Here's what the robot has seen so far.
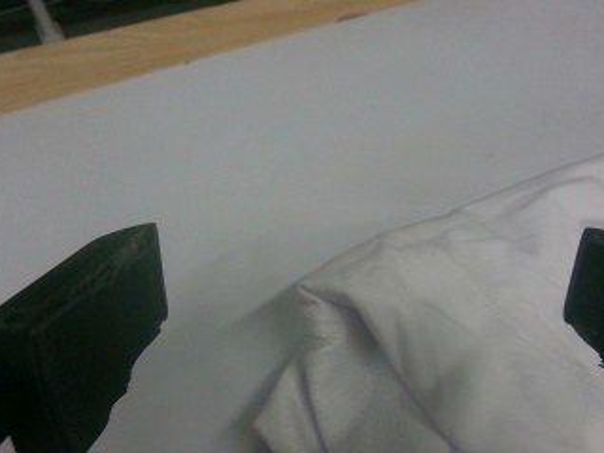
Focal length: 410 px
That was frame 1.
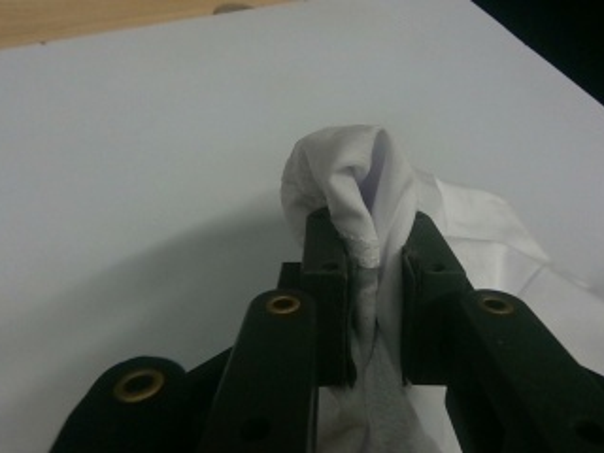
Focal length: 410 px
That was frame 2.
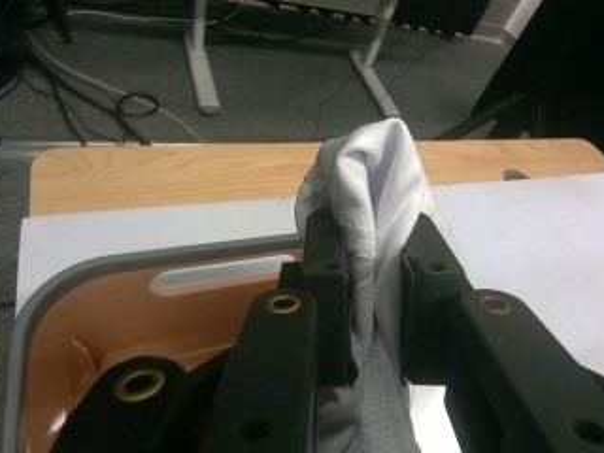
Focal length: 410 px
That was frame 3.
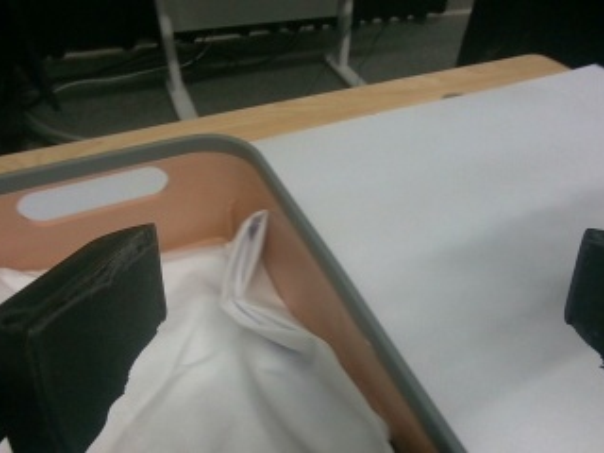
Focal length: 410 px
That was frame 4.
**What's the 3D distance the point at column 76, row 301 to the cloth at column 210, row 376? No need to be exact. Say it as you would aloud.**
eighteen centimetres

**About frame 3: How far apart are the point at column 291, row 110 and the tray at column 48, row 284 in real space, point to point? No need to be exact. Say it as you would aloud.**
one hundred forty-three centimetres

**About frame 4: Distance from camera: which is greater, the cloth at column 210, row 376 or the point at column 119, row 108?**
the point at column 119, row 108

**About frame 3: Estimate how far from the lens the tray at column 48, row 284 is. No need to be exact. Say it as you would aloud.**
nineteen centimetres

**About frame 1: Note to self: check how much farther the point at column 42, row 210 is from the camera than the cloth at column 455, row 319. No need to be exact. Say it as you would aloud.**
four centimetres

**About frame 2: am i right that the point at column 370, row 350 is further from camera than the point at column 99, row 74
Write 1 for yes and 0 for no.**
0

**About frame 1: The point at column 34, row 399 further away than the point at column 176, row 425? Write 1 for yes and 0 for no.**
0

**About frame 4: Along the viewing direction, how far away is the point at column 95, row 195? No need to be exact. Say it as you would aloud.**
thirty-six centimetres

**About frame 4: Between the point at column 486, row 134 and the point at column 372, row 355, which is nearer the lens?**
the point at column 372, row 355

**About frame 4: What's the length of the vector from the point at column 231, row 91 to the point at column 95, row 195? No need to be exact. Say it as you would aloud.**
one hundred forty-nine centimetres

